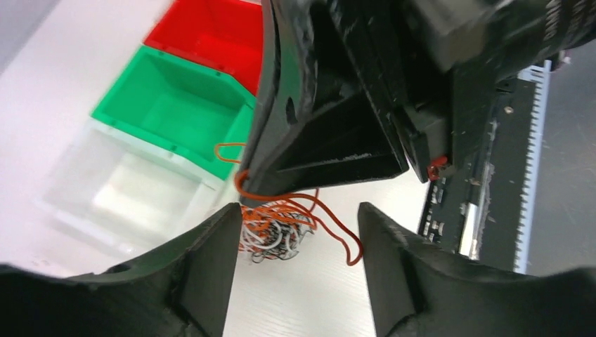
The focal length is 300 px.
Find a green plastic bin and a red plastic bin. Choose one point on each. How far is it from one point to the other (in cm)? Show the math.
Green plastic bin: pixel (178, 104), depth ≈ 46.5 cm
Red plastic bin: pixel (207, 31), depth ≈ 49.6 cm
Offset in the image plane ≈ 13.2 cm
Depth offset = 49.6 − 46.5 = 3.1 cm
Straight-line distance = √(offset in the image plane² + depth offset²) = √(13.2² + 3.1²) = 13.6 cm
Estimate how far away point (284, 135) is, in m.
0.099
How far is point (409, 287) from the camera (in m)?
0.075
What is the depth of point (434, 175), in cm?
11.5
